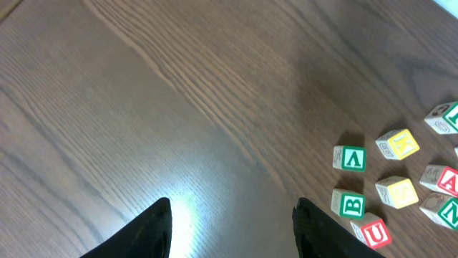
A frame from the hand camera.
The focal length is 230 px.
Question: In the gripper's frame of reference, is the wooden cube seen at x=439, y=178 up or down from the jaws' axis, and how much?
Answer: Down by 110 mm.

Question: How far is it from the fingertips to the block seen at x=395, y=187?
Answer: 288 mm.

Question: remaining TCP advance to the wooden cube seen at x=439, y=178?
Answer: 162 mm.

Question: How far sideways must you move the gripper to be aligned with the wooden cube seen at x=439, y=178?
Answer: Right by 262 mm.

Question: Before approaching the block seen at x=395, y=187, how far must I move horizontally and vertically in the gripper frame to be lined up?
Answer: Right by 208 mm, down by 121 mm.

